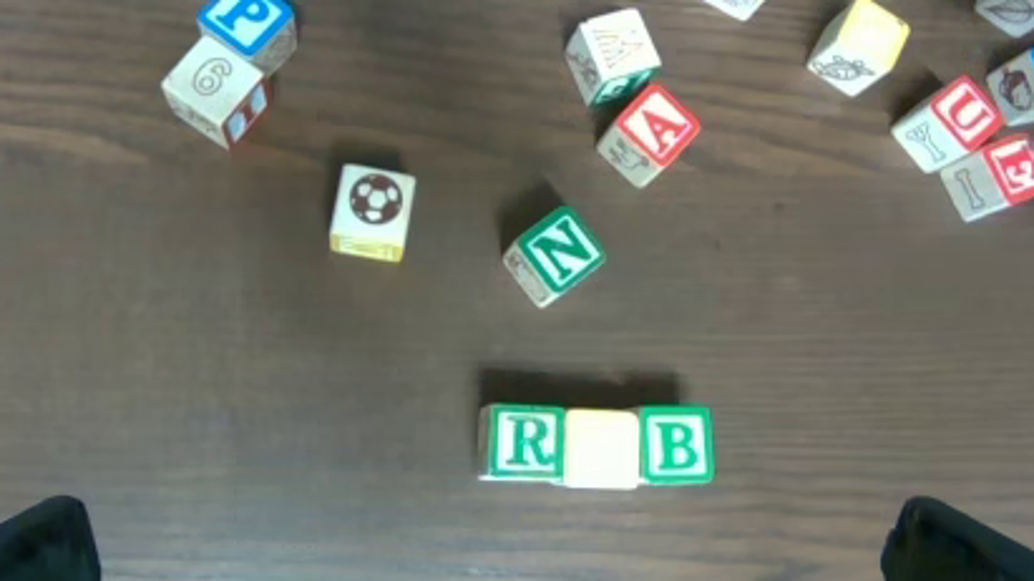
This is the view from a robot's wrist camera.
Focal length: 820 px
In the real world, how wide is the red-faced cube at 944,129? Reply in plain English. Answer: The red-faced cube at 944,129 is roughly 0.030 m across.
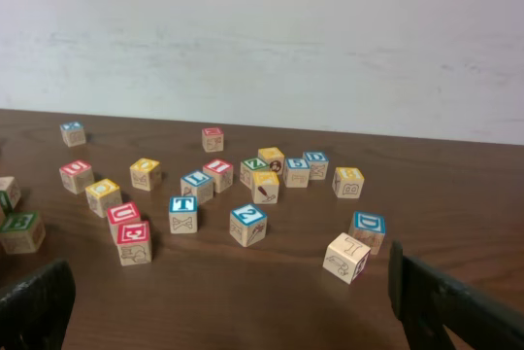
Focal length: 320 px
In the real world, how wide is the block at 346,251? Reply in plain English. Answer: The block at 346,251 is roughly 0.037 m across.
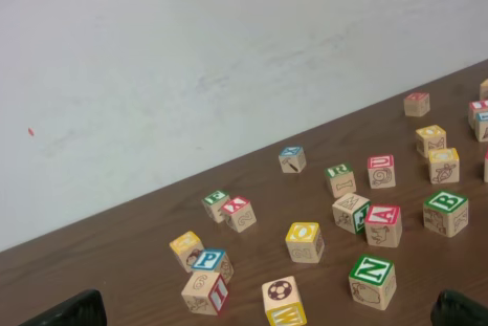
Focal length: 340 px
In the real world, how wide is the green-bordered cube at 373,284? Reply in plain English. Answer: The green-bordered cube at 373,284 is roughly 0.041 m across.
